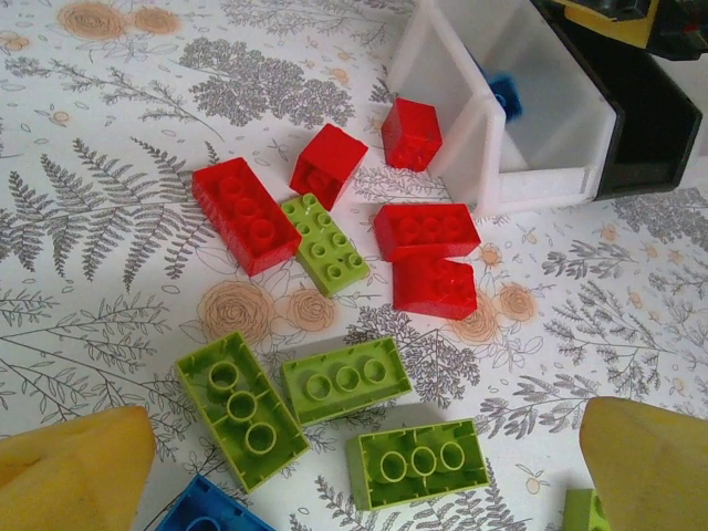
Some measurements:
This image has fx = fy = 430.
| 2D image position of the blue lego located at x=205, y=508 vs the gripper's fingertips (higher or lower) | lower |
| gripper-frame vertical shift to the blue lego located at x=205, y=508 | down by 9.1 cm |
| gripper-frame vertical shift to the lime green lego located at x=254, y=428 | down by 7.5 cm |
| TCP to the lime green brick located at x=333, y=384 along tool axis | 10.2 cm |
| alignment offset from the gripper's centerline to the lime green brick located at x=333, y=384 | left by 1.5 cm; down by 7.8 cm |
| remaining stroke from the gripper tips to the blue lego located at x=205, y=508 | 4.3 cm |
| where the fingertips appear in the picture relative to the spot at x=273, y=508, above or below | above |
